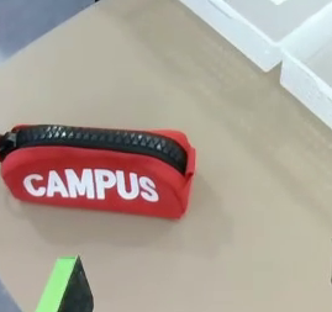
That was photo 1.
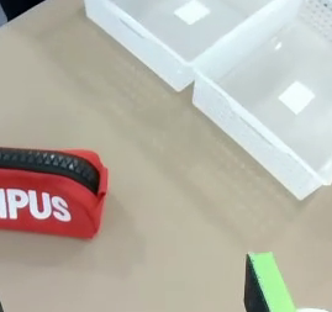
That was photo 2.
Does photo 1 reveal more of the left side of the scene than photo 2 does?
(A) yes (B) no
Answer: (A)
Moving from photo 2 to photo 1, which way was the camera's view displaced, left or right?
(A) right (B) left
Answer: (B)
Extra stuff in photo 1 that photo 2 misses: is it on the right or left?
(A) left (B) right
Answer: (A)
